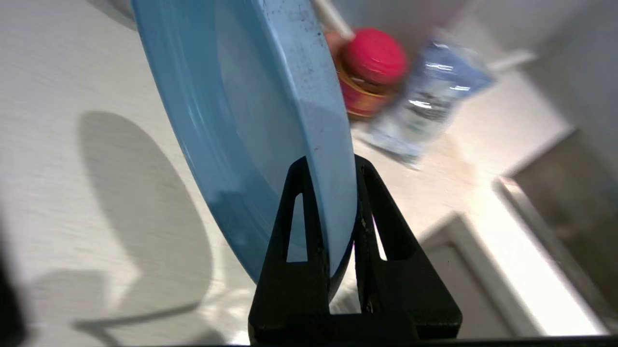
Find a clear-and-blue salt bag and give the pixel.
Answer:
(425, 105)

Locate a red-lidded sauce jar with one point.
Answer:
(371, 73)

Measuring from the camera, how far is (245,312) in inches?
11.70

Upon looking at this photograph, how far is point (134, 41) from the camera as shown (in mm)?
398
